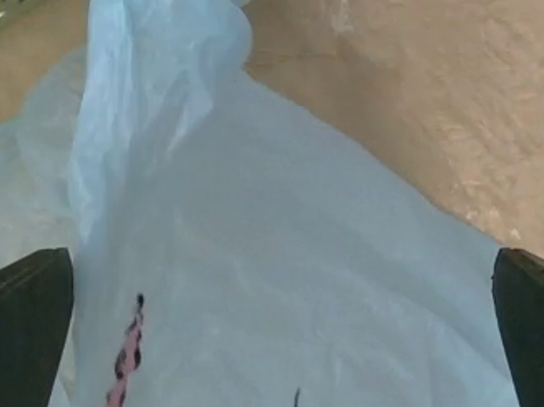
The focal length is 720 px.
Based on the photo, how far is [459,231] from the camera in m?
0.304

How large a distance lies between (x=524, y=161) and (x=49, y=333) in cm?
22.7

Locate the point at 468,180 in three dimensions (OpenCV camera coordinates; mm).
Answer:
(84, -10, 309)

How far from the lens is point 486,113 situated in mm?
302

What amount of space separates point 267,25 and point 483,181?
0.376ft

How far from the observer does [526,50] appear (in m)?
0.295

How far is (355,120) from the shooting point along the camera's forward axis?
309 mm

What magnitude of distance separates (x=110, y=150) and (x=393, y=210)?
6.43 inches

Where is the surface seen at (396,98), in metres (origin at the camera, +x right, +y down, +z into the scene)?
(0.053, -0.045, 0.305)

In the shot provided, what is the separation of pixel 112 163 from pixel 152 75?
0.81 inches

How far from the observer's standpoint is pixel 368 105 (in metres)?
0.307

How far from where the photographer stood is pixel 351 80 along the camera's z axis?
306mm

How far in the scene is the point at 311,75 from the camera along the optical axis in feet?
1.009

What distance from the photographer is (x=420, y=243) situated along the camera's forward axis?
0.955ft

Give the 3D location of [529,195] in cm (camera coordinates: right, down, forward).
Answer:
(11.0, -0.4, 30.7)

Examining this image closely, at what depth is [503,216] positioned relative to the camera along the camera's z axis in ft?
1.019
